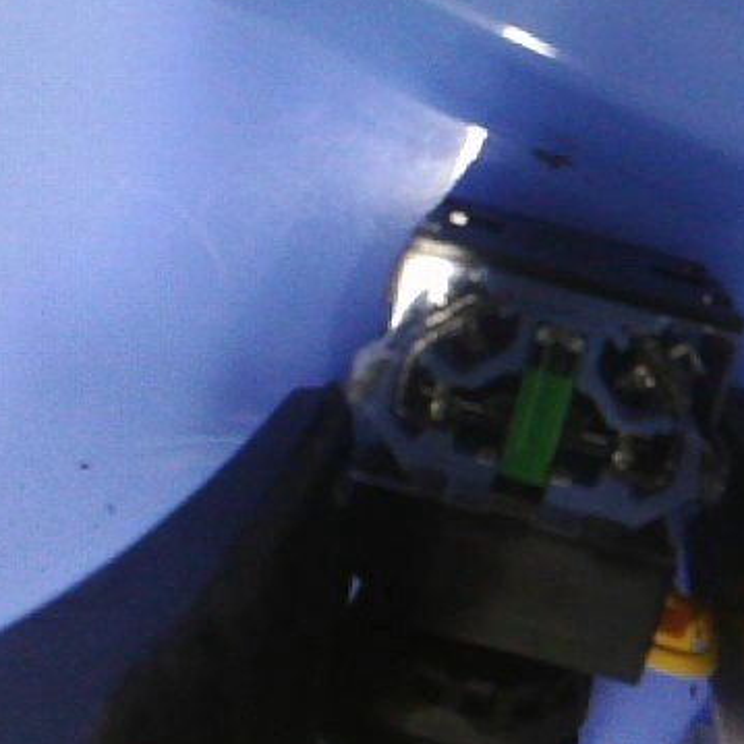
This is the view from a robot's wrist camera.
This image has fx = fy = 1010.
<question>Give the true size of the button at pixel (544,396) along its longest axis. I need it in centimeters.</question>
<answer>1.2 cm.</answer>
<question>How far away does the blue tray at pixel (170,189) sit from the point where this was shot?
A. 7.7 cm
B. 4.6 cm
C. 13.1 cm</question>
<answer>C</answer>
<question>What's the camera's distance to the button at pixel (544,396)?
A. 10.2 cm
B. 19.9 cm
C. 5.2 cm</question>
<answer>A</answer>
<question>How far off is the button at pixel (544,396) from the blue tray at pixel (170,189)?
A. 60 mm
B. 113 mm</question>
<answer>A</answer>
